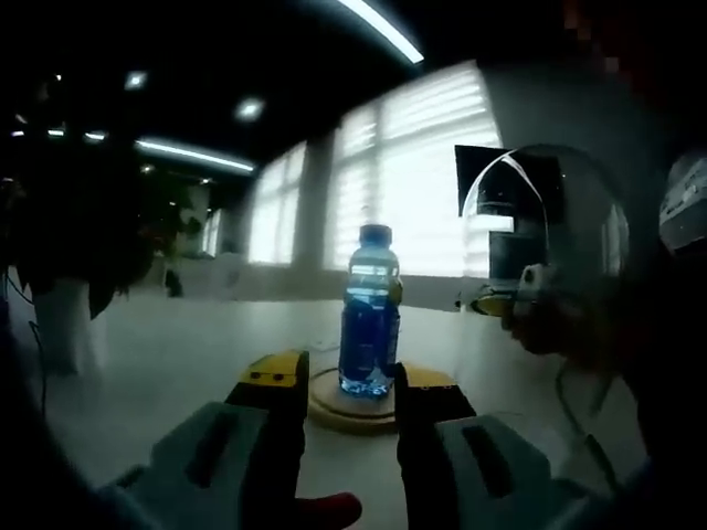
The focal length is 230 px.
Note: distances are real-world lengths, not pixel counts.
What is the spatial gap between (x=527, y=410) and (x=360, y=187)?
7.186 feet

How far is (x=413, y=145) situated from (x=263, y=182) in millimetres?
3119

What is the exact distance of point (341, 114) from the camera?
2.585 meters

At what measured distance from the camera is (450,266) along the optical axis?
4.922 ft

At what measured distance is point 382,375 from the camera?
254 mm

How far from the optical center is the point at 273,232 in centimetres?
329.4

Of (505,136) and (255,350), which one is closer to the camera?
(255,350)

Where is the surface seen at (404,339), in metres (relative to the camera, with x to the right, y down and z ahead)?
(0.118, 0.213, 0.568)

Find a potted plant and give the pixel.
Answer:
[65, 231]

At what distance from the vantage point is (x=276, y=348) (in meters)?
0.433

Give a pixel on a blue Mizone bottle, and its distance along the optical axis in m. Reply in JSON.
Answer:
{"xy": [368, 320], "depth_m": 0.252}

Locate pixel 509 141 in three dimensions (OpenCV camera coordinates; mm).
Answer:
(1028, -784, 1210)

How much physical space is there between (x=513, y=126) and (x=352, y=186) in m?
1.587

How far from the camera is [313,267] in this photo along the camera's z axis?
2492mm

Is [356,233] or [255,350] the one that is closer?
[255,350]

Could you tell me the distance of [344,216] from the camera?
2.290 m

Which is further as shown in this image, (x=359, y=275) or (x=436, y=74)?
(x=436, y=74)

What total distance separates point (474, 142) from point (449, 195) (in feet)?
1.532

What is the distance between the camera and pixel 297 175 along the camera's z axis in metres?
3.057

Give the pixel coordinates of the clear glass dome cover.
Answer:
[551,255]
